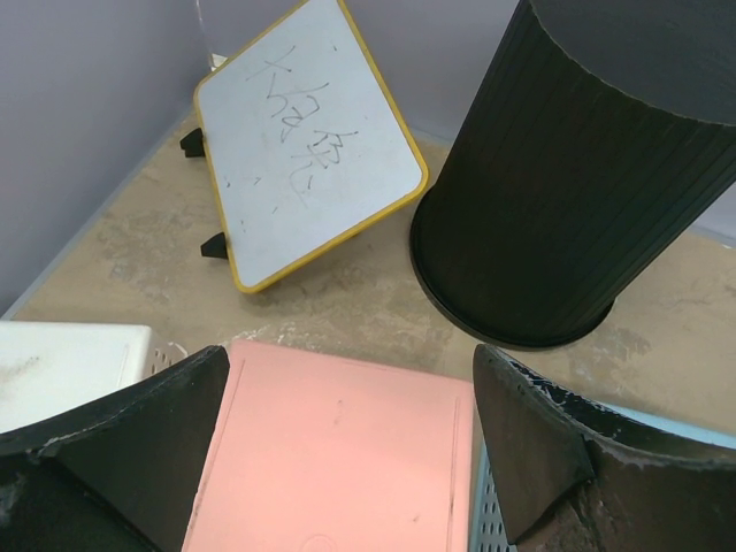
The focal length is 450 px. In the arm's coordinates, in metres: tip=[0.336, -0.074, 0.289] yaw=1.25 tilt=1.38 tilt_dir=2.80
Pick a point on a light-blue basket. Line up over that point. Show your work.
Light-blue basket: pixel (487, 535)
Going straight down, the gripper lands at: (331, 456)
Offset right in the picture ≈ 0.126 m
Offset up in the picture ≈ -0.047 m
Picture right, in the arm's axes = (cos(yaw), sin(yaw)) = (cos(1.25), sin(1.25)) = (0.315, 0.949)
Picture up, in the arm's axes = (-sin(yaw), cos(yaw)) = (-0.949, 0.315)
Move = offset right · picture right + offset up · picture up = 0.126 · (0.315, 0.949) + (-0.047) · (-0.949, 0.315) = (0.084, 0.105) m
Goal = tip + move = (0.336, -0.074) + (0.084, 0.105) = (0.420, 0.031) m
Distance to move = √(0.084² + 0.105²) = 0.134 m
Lined up before moving (within 0.02 m)? 0.134 ≥ 0.02, so no
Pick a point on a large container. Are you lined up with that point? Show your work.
Large container: pixel (593, 148)
Going straight down, the gripper lands at: (331, 456)
Offset right in the picture ≈ 0.145 m
Offset up in the picture ≈ 0.147 m
Picture right, in the arm's axes = (cos(yaw), sin(yaw)) = (cos(1.25), sin(1.25)) = (0.315, 0.949)
Picture up, in the arm's axes = (-sin(yaw), cos(yaw)) = (-0.949, 0.315)
Move = offset right · picture right + offset up · picture up = 0.145 · (0.315, 0.949) + 0.147 · (-0.949, 0.315) = (-0.094, 0.184) m
Goal = tip + move = (0.336, -0.074) + (-0.094, 0.184) = (0.242, 0.110) m
Distance to move = √((-0.094)² + 0.184²) = 0.207 m
Lined up (within 0.02 m)? 0.207 ≥ 0.02, so no
